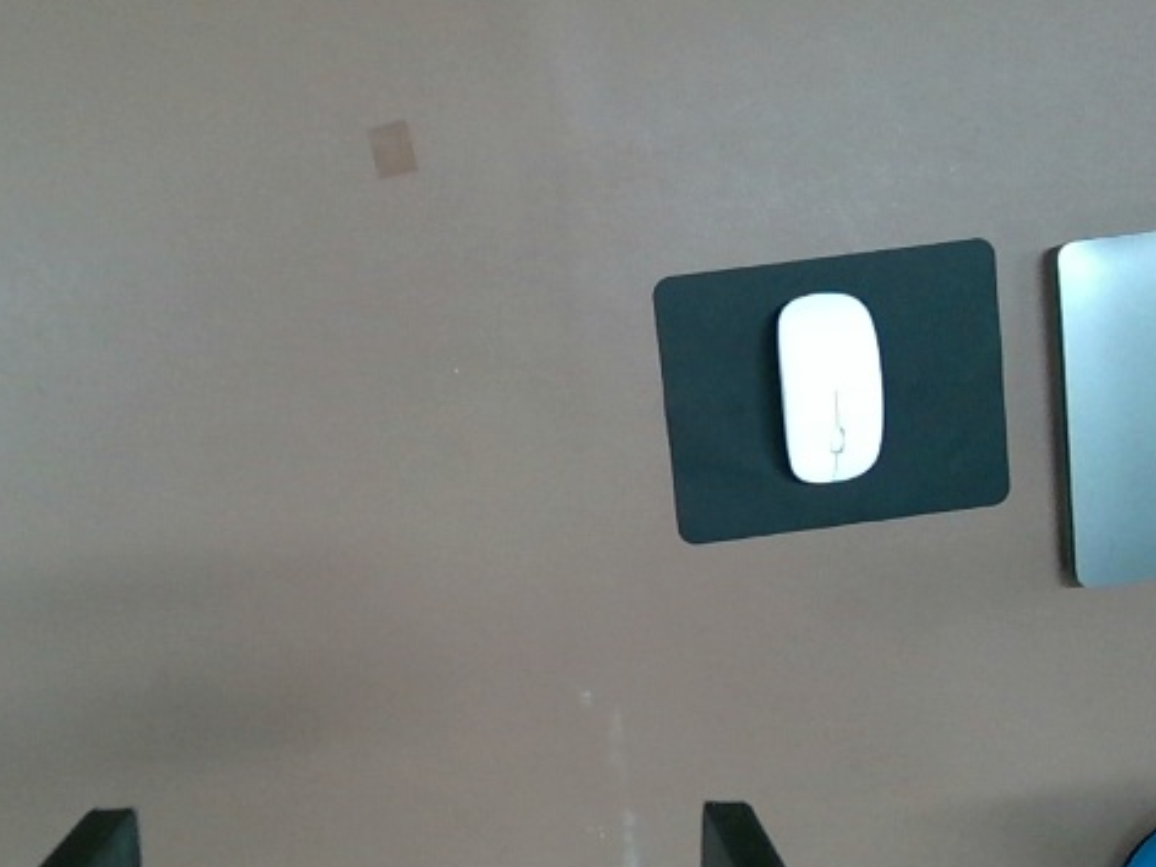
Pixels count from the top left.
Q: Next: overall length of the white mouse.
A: 11.2 cm
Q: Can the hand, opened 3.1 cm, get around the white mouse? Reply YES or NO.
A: NO
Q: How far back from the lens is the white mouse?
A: 56.3 cm
